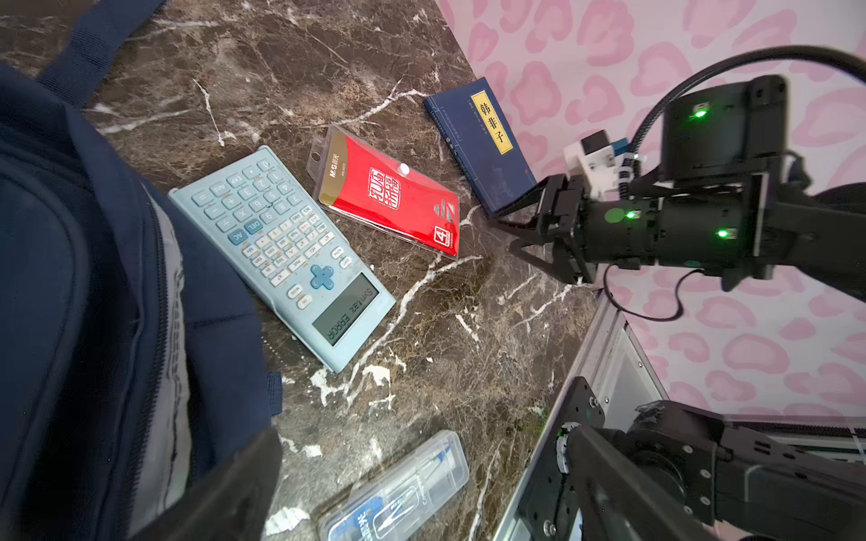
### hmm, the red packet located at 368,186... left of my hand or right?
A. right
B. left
B

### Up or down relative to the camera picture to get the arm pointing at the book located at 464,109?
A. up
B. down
A

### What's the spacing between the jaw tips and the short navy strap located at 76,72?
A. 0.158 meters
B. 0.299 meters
B

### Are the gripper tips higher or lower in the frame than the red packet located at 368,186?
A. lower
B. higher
A

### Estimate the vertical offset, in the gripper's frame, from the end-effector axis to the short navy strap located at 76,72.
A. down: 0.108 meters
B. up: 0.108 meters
B

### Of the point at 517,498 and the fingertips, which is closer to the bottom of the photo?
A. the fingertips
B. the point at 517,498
B

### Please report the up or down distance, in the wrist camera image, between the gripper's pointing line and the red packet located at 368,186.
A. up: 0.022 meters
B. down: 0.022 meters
A

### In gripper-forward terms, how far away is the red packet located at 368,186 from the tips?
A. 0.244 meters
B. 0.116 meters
A

